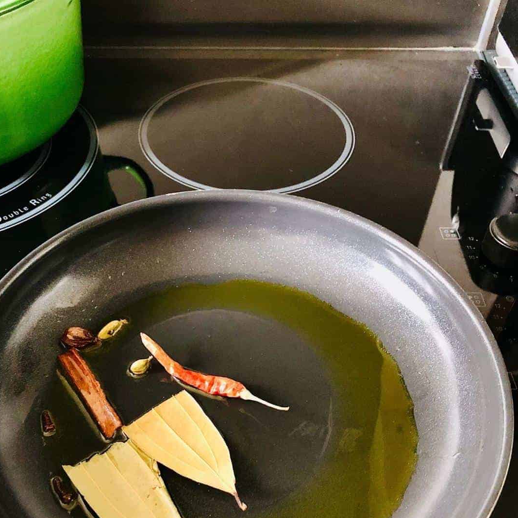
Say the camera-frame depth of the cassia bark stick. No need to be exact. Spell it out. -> Fifty-two centimetres
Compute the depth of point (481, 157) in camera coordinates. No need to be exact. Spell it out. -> Sixty-seven centimetres
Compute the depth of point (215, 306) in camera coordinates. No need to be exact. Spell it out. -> Fifty-eight centimetres
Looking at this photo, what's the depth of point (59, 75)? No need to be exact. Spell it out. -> Sixty-one centimetres
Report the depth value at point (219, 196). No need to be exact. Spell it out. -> Fifty-nine centimetres
